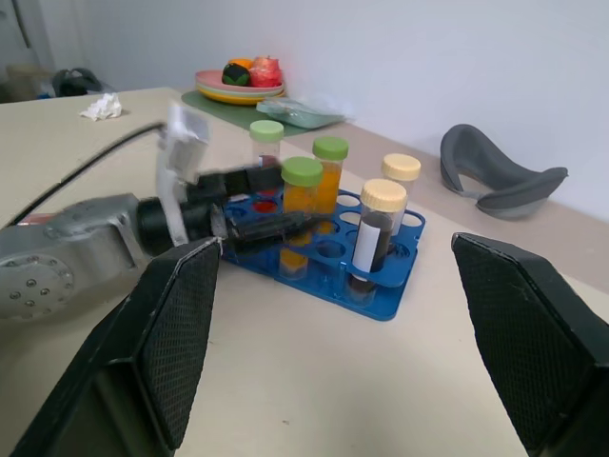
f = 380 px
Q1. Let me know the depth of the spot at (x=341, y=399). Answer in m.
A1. approximately 0.267 meters

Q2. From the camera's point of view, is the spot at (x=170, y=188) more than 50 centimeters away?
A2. no

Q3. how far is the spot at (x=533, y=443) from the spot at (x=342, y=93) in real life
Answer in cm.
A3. approximately 77.1 centimeters

